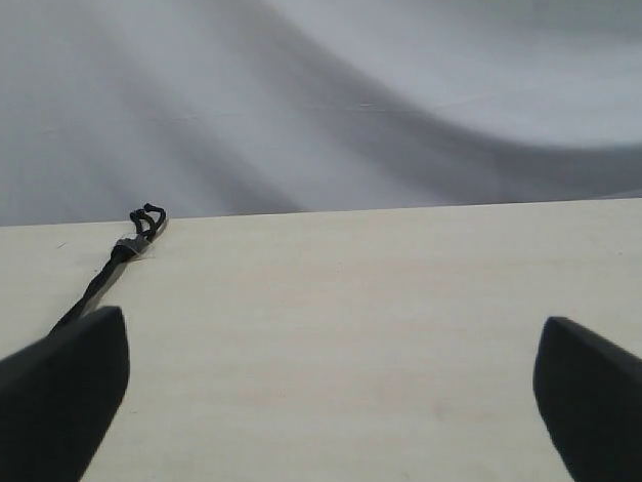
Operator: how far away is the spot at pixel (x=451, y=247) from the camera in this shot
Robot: About 598 mm.
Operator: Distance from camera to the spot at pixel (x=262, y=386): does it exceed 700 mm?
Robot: No.
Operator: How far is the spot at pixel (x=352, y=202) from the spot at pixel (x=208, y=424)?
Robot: About 659 mm.
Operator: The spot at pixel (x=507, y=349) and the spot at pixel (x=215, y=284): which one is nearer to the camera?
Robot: The spot at pixel (x=507, y=349).
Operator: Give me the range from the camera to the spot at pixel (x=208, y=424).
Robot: About 390 mm.
